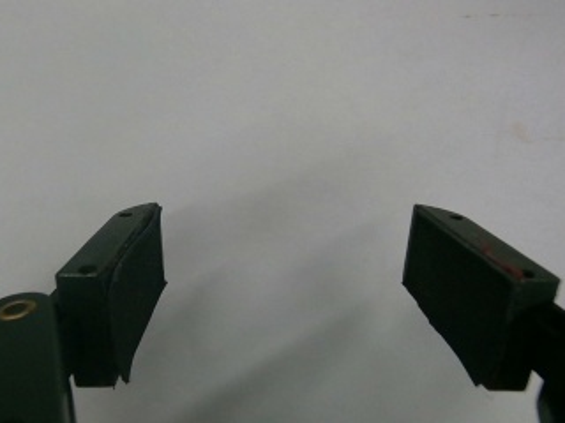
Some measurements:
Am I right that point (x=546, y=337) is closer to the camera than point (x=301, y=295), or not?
Yes
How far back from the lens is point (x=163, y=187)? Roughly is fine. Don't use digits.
Five inches
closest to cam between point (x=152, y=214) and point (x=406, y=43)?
Point (x=152, y=214)
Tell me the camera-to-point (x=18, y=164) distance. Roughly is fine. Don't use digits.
Five inches
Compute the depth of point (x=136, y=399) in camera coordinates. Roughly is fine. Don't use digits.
Four inches
